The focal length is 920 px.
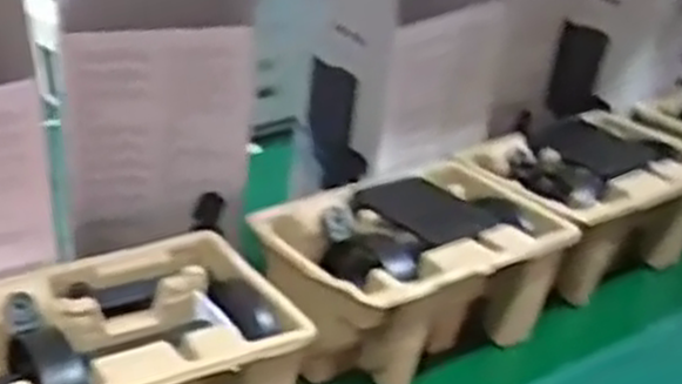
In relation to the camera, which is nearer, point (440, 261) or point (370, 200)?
point (440, 261)

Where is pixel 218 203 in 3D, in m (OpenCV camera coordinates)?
(-0.104, 0.010, 0.783)

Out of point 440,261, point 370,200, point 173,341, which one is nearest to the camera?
point 173,341

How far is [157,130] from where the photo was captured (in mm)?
714

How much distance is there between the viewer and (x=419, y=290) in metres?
0.631

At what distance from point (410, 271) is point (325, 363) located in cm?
9.7

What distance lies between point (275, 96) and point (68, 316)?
576 mm

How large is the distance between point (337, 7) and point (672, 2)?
0.435 meters

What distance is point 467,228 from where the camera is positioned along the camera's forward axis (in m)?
0.715

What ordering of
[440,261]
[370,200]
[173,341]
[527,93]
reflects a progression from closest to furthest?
[173,341] → [440,261] → [370,200] → [527,93]

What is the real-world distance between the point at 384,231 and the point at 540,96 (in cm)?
40.1

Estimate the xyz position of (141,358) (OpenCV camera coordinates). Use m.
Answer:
(-0.119, 0.099, 0.536)

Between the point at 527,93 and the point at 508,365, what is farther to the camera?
the point at 527,93

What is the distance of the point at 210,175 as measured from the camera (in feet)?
2.492

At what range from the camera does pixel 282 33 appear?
1.091 metres

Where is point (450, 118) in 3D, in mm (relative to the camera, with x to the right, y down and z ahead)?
(97, -65, 864)

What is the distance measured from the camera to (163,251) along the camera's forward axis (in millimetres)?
653

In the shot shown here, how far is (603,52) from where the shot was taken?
999mm

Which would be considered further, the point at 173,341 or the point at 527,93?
the point at 527,93

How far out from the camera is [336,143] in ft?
2.757

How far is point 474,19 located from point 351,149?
0.492 ft

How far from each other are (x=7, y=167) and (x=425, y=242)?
0.306 metres

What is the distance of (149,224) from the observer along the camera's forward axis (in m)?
0.741
